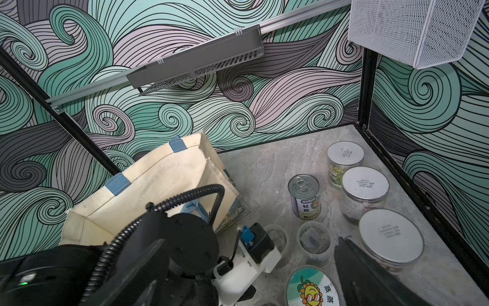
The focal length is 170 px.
Q: Along the gripper's forward direction, how far do the fingertips have left to the cream canvas bag at pixel [159, 180]?
A: ~12.1 inches
Q: To have my jaws aim straight at the sunflower-sticker jar at pixel [312, 289], which way in my camera view: up or down?
A: Down
Q: How far must you still advance to be level with the silvery can at pixel [303, 195]?
A: ~10.1 inches
Q: Is the sunflower-sticker jar at pixel [312, 289] beyond where the jaws end up after a 1.9 inches advance along their pointing direction? True or false?
A: True
Q: How much lateral travel brings the tool tip in line with the sunflower-sticker jar at pixel [312, 289]?
A: Right by 4.0 inches
Q: Does the cream canvas bag at pixel [159, 180] sit on the left-hand side of the gripper in this picture? True or false?
A: True
